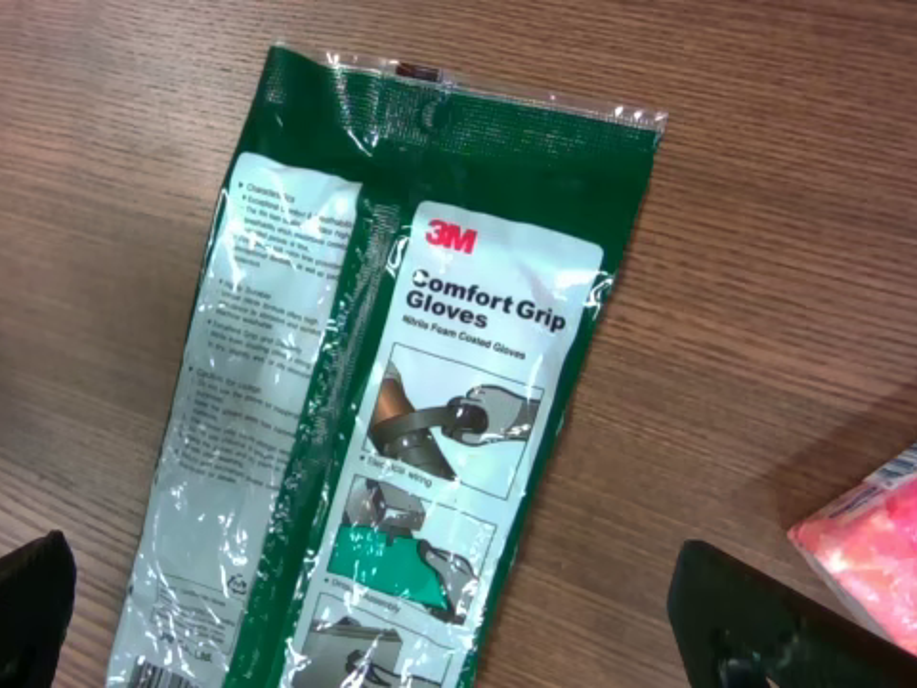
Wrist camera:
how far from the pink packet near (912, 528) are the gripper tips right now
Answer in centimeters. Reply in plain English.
The gap is 15.6 centimeters.
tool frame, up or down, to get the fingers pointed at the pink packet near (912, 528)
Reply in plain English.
You'd move down.
